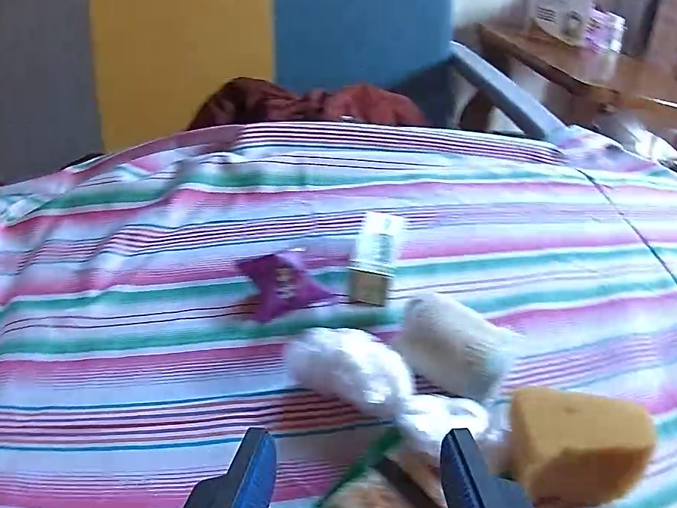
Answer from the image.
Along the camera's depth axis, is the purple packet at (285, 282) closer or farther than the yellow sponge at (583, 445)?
farther

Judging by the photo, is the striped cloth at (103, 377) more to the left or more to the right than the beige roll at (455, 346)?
left

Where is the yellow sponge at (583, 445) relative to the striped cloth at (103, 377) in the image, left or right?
right

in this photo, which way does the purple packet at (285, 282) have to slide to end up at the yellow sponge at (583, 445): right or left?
right

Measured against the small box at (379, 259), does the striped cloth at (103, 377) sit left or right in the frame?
left

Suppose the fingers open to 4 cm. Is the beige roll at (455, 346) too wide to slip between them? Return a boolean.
true

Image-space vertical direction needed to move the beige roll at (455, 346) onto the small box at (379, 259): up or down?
up

